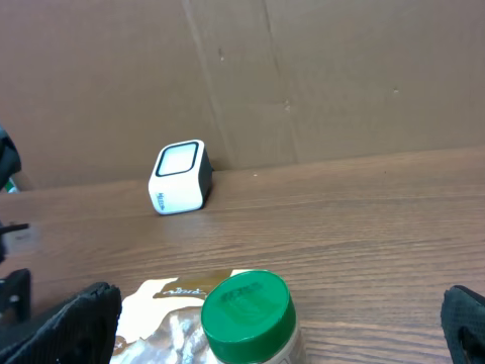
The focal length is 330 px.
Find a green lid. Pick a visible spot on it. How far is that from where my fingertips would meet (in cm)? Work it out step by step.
Where the fingertips would meet: pixel (286, 301), depth ≈ 9.5 cm
Green lid: pixel (248, 316), depth ≈ 22.0 cm
Forward = object depth − fingertip depth = 22.0 − 9.5 = 12.5 cm
Right of the fingertips ≈ -2.6 cm
Down from the fingertips ≈ 5.7 cm
Distance = √(forward² + right² + down²) = √(12.5² + (-2.6)² + 5.7²) = 14.0 cm
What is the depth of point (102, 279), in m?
0.44
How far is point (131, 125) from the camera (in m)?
0.72
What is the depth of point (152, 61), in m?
0.64
